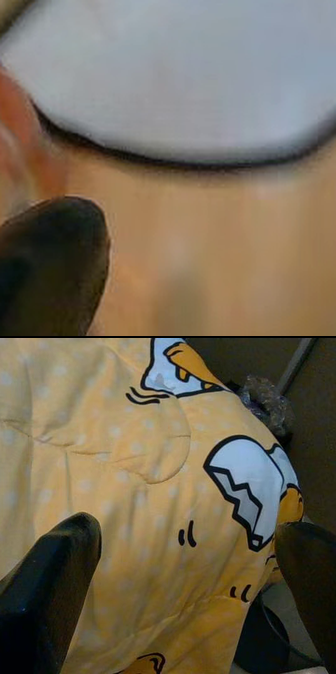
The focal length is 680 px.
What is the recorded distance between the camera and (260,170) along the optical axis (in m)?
0.20

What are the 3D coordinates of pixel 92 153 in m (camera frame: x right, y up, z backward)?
(-0.021, 0.004, -0.198)

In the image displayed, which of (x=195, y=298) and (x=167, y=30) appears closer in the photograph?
(x=195, y=298)

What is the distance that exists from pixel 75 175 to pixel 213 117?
0.04 metres

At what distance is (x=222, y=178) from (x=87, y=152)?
39 millimetres

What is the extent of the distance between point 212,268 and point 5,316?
114 millimetres

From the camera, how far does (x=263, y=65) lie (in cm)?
21.7

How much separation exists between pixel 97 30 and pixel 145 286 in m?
0.09

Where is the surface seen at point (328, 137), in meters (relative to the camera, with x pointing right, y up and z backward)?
(0.049, 0.010, -0.204)

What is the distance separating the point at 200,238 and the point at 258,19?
0.08m

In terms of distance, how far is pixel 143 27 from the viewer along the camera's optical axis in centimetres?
22.4

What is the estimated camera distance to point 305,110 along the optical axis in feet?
0.68

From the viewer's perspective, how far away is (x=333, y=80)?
0.22 m

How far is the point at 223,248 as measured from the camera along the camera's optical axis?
184mm

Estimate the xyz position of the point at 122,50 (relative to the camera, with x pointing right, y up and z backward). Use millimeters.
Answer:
(-14, 37, -218)

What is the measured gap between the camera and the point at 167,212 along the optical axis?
0.19 metres

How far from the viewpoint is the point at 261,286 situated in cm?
17.8

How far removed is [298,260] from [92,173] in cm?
6.2

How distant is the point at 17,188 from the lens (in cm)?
17.4
